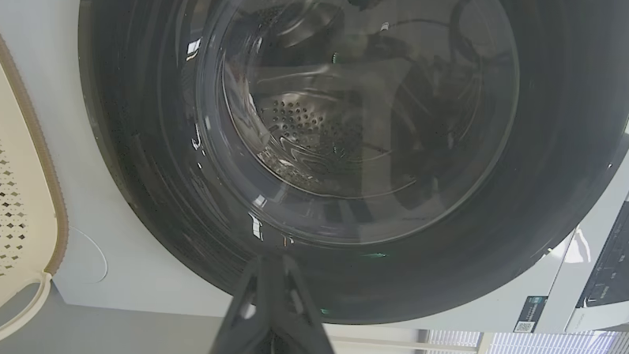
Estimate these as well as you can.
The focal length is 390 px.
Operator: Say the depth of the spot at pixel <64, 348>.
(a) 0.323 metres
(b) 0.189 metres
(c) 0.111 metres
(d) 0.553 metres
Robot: (d)
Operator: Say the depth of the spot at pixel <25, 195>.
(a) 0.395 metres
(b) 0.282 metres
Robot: (a)
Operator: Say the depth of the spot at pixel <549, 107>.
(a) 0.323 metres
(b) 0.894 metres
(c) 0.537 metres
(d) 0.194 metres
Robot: (a)
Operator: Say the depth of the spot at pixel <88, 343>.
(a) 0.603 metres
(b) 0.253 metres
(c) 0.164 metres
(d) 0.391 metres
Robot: (a)
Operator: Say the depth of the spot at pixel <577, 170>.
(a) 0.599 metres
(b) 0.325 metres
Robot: (b)
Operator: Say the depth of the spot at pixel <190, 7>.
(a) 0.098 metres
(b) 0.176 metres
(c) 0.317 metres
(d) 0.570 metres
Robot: (c)
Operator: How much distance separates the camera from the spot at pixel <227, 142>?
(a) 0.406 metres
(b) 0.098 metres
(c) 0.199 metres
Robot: (a)
